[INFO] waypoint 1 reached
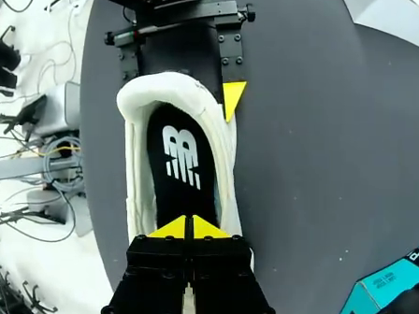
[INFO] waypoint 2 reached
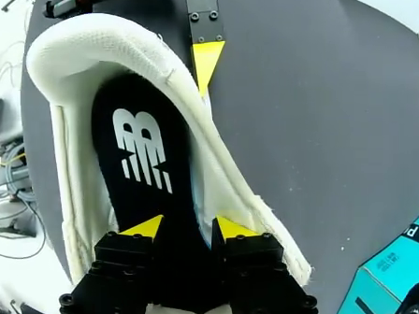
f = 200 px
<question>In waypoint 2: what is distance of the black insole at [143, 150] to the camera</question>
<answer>Roughly 121 mm from the viewpoint.</answer>
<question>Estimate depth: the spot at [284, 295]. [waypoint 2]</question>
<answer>Somewhere near 58 mm.</answer>
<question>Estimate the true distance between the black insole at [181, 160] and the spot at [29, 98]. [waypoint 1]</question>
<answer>Best guess: 1832 mm.</answer>
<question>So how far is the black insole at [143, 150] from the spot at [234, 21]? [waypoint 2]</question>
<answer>Looks like 137 mm.</answer>
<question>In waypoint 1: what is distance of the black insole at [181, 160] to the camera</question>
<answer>I'd estimate 175 mm.</answer>
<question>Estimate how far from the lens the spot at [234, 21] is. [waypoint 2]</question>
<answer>The depth is 147 mm.</answer>
